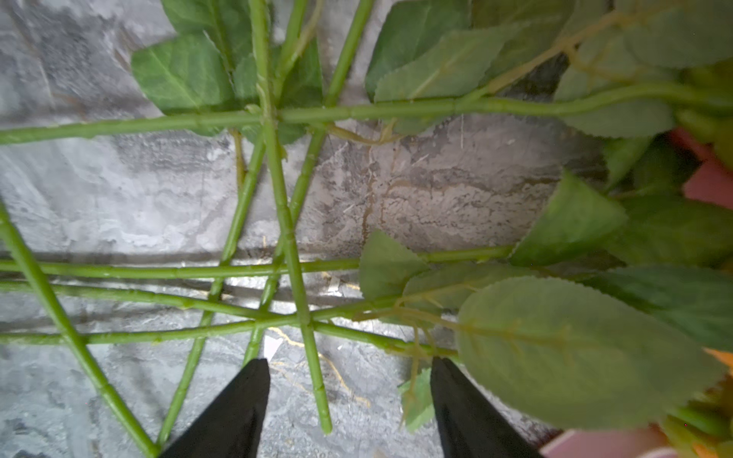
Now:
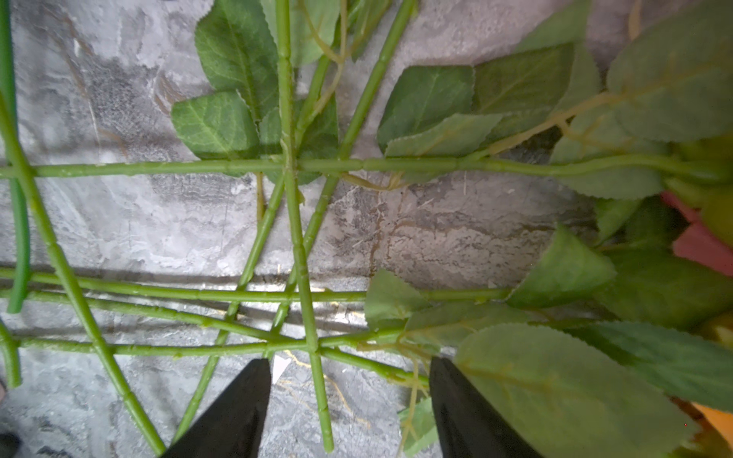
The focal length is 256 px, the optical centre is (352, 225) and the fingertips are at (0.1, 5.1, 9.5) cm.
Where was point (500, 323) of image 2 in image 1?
[506, 278]
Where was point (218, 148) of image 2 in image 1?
[187, 102]
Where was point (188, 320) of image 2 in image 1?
[167, 302]
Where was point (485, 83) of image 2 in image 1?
[482, 17]
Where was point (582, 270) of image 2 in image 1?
[591, 216]
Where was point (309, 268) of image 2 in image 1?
[298, 238]
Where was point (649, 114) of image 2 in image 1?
[661, 37]
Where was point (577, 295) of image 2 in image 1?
[585, 246]
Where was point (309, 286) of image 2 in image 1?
[297, 255]
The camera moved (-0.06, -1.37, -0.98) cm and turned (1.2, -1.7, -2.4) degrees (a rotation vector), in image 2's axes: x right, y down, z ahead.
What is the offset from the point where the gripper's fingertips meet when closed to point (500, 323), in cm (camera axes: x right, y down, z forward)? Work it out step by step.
Match in image 1: (506, 278)
Lens distortion: small, but non-square pixels can throw off triangulation
Estimated depth ≈ 10.5 cm
Right of the camera ≈ 6.1 cm
Down from the camera ≈ 3.7 cm
From the fingertips = (right, down, depth) − fingertips = (6.1, 3.7, 10.5) − (0.1, 5.1, 9.5) = (6.0, -1.4, 1.0) cm
Is that point where the fingertips would close? no
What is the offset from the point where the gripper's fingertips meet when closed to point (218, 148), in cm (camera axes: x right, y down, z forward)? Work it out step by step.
Match in image 1: (187, 102)
Lens distortion: small
With the camera's turn undone = (187, 102) rotated by (-1.2, 1.7, 2.4) degrees = (204, 104)
Parallax in y = 104 − 148 = -44 px
Pixels from centre = 104 − 225 = -121 px
Depth = (focal length × move down − pixels from centre × move ahead) ÷ parallax = (256 × (-1.37) − (-121) × (-0.98)) ÷ (-44) = (-350.72 − 118.58) ÷ (-44) = -469.3 ÷ (-44) = 10.7 cm
Right of the camera ≈ -5.6 cm
Down from the camera ≈ -3.0 cm
From the fingertips = (right, down, depth) − fingertips = (-5.6, -3.0, 10.7) − (0.1, 5.1, 9.5) = (-5.7, -8.1, 1.2) cm
Is that point where the fingertips would close? no
